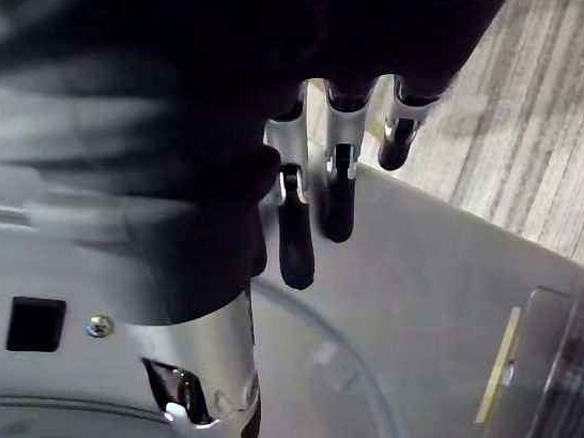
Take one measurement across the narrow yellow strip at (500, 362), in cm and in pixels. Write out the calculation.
True size ≈ 12.9 cm
Opposite edges: (480, 423), (519, 307)
Size in the image = sqrt((519 - 480)^2 + (423 - 307)^2) = 122 px
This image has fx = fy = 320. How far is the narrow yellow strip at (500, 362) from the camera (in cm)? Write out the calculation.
Depth = focal length * true size / size in the image = 320 * 12.9 / 122 = 33.8 cm
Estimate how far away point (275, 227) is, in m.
0.152
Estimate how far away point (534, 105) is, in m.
0.587
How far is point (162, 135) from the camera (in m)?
0.048
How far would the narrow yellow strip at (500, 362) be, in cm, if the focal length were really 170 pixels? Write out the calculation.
Depth = focal length * true size / size in the image = 170 * 12.9 / 122 = 18.0 cm
